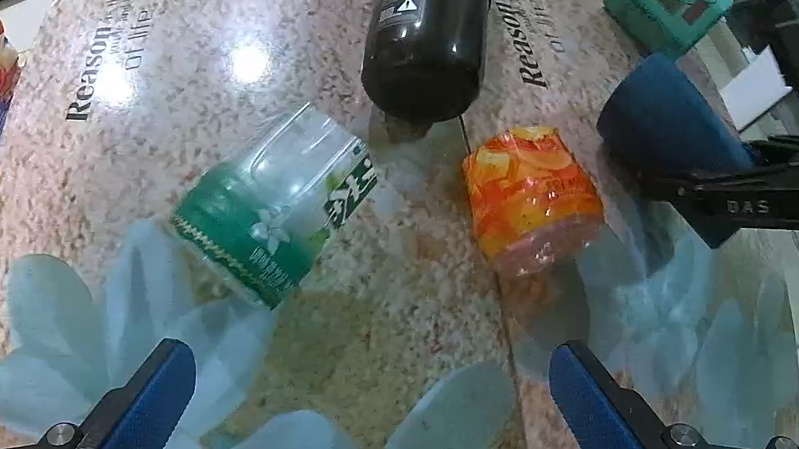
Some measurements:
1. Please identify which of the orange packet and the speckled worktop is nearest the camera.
orange packet
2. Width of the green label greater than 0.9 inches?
Yes.
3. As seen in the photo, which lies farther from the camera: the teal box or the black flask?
teal box
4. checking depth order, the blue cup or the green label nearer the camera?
green label
